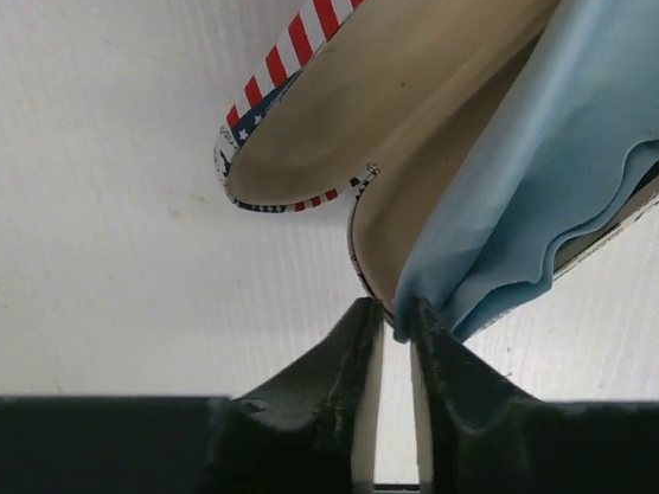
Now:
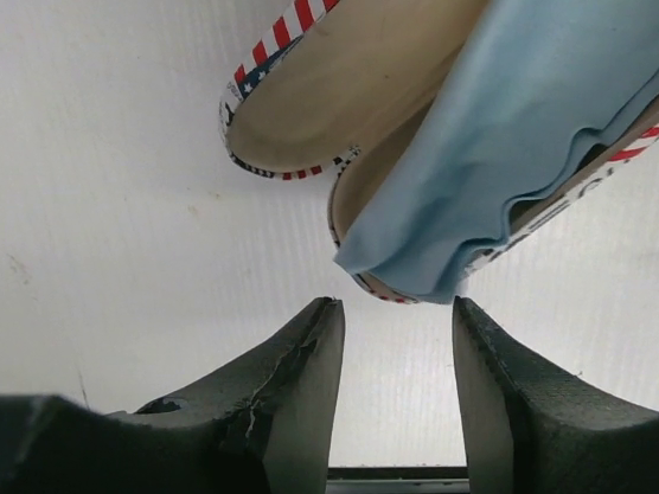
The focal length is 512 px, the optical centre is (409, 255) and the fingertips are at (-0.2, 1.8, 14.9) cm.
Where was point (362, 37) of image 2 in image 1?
[372, 45]
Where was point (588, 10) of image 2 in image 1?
out of view
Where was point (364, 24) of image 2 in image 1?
[374, 30]
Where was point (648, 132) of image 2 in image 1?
out of view
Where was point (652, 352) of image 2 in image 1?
out of view
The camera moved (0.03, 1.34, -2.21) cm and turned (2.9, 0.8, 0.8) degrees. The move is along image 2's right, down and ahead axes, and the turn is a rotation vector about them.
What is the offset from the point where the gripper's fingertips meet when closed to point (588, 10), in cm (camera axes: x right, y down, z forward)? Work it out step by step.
Match in image 1: out of view, so can't triangulate
Estimated depth ≈ 15.5 cm
Right of the camera = (x − centre x) × depth ÷ focal length = (588 − 409) × 15.5 ÷ 512 = 5.4 cm
Down from the camera = (y − centre y) × depth ÷ focal length = (10 − 255) × 15.5 ÷ 512 = -7.4 cm
From the fingertips = (right, down, depth) − fingertips = (5.4, -7.4, 15.5) − (-0.2, 1.8, 14.9) = (5.6, -9.2, 0.6) cm
Between the fingers? no
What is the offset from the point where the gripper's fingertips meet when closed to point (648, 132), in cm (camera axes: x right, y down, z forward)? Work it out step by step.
Match in image 1: out of view, so can't triangulate
Estimated depth ≈ 14.1 cm
Right of the camera = (x − centre x) × depth ÷ focal length = (648 − 409) × 14.1 ÷ 512 = 6.6 cm
Down from the camera = (y − centre y) × depth ÷ focal length = (132 − 255) × 14.1 ÷ 512 = -3.4 cm
From the fingertips = (right, down, depth) − fingertips = (6.6, -3.4, 14.1) − (-0.2, 1.8, 14.9) = (6.8, -5.2, -0.8) cm
Between the fingers? no
